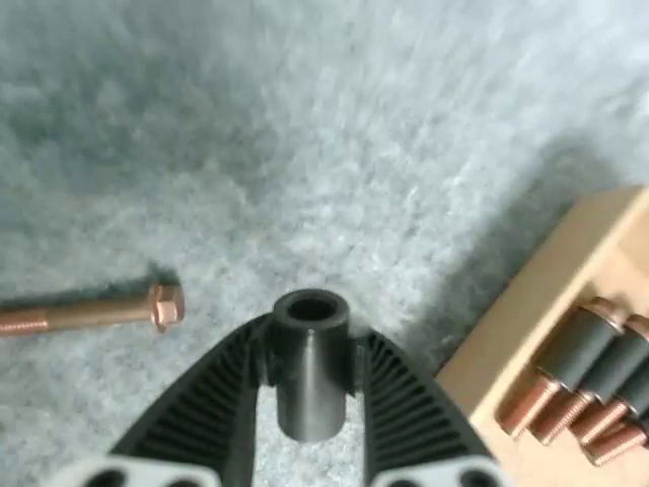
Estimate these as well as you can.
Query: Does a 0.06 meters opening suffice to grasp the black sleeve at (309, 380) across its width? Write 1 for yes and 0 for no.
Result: 1
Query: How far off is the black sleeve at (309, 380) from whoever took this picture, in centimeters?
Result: That's 11.7 centimeters.
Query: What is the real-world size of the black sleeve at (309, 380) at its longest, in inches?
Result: It's 1.6 inches long.
